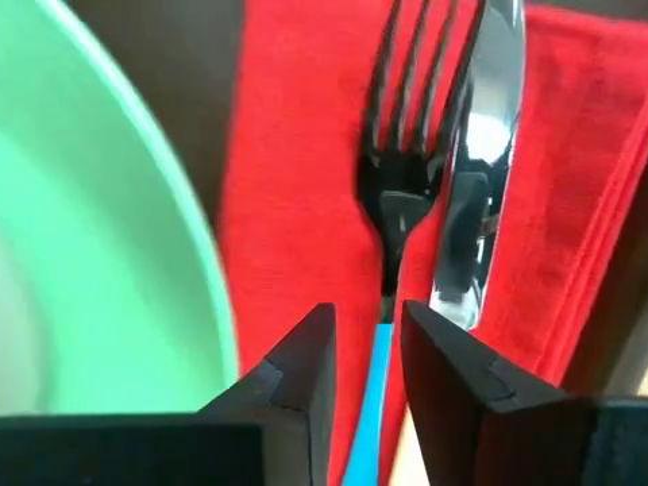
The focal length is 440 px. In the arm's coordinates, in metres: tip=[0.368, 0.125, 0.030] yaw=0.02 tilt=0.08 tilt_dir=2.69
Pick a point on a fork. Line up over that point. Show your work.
Fork: pixel (401, 166)
Going straight down, the gripper lands at: (364, 269)
Offset right in the image ≈ 0.010 m
Offset up in the image ≈ 0.033 m
Image right, in the arm's axes = (cos(yaw), sin(yaw)) = (cos(0.02), sin(0.02)) = (1.000, 0.020)
Image up, in the arm's axes = (-sin(yaw), cos(yaw)) = (-0.020, 1.000)
Move = offset right × image right + offset up × image up = 0.010 × (1.000, 0.020) + 0.033 × (-0.020, 1.000) = (0.009, 0.033) m
Target = tip + move = (0.368, 0.125) + (0.009, 0.033) = (0.377, 0.158) m
Length of the move = √(0.009² + 0.033²) = 0.034 m
Lined up to begin with (within 0.02 m)? 0.034 ≥ 0.02, so no
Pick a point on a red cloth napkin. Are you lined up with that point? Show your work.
Red cloth napkin: pixel (299, 249)
Going straight down, the gripper lands at: (364, 269)
Offset right in the image ≈ -0.021 m
Offset up in the image ≈ 0.006 m
Image right, in the arm's axes = (cos(yaw), sin(yaw)) = (cos(0.02), sin(0.02)) = (1.000, 0.020)
Image up, in the arm's axes = (-sin(yaw), cos(yaw)) = (-0.020, 1.000)
Move = offset right × image right + offset up × image up = -0.021 × (1.000, 0.020) + 0.006 × (-0.020, 1.000) = (-0.021, 0.006) m
Target = tip + move = (0.368, 0.125) + (-0.021, 0.006) = (0.347, 0.131) m
Length of the move = √((-0.021)² + 0.006²) = 0.022 m
Lined up (within 0.02 m)? 0.022 ≥ 0.02, so no
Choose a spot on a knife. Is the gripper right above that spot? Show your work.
Knife: pixel (488, 135)
Going straight down, the gripper lands at: (364, 269)
Offset right in the image ≈ 0.034 m
Offset up in the image ≈ 0.042 m
Image right, in the arm's axes = (cos(yaw), sin(yaw)) = (cos(0.02), sin(0.02)) = (1.000, 0.020)
Image up, in the arm's axes = (-sin(yaw), cos(yaw)) = (-0.020, 1.000)
Move = offset right × image right + offset up × image up = 0.034 × (1.000, 0.020) + 0.042 × (-0.020, 1.000) = (0.033, 0.043) m
Target = tip + move = (0.368, 0.125) + (0.033, 0.043) = (0.401, 0.168) m
Length of the move = √(0.033² + 0.043²) = 0.054 m
Lined up (within 0.02 m)? 0.054 ≥ 0.02, so no
